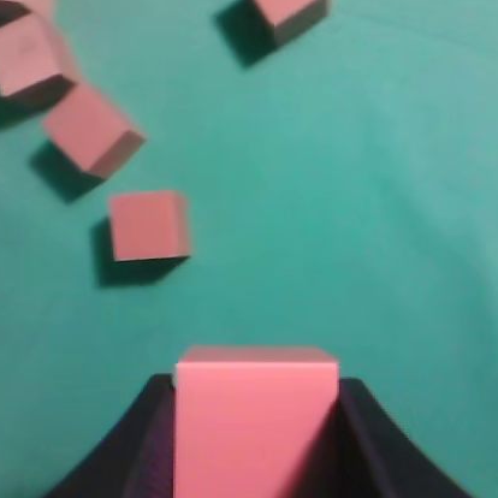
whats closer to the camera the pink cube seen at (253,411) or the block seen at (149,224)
pink cube
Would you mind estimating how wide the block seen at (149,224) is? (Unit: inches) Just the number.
1.4
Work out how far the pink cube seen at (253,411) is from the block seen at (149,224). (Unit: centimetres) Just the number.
17.0
